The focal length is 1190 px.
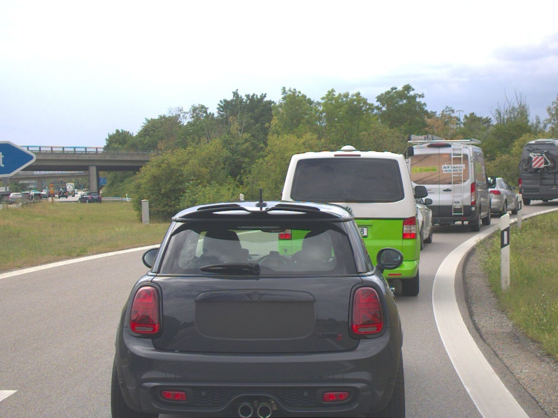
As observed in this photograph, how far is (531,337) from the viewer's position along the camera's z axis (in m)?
12.4

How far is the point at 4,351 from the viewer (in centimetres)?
1105

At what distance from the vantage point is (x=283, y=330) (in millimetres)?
6732

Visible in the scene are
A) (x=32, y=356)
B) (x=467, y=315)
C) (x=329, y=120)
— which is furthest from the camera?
(x=329, y=120)

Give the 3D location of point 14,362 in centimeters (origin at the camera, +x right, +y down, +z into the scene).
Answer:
(-226, 131, 1027)

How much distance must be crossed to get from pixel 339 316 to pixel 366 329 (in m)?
0.20

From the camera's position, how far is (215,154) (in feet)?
237

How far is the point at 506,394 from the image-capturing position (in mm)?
8993

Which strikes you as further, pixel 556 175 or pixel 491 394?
pixel 556 175

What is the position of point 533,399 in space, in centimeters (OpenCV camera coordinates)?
(183, 136, 856)

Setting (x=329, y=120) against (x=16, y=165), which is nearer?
(x=16, y=165)

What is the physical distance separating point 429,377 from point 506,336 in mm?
3309

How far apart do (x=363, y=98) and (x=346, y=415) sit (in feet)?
236

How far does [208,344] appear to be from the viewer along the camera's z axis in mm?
6580

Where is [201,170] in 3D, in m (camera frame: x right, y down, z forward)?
(-4.18, -2.07, 64.59)

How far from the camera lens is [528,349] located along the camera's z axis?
11693 mm

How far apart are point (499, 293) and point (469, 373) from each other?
7.31 metres

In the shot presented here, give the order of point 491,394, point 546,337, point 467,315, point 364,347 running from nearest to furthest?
point 364,347 → point 491,394 → point 546,337 → point 467,315

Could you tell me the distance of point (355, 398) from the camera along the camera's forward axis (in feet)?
22.0

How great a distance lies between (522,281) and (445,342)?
19.5ft

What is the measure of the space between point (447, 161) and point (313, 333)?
86.6ft

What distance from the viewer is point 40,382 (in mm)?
9342

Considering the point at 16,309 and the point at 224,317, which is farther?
the point at 16,309
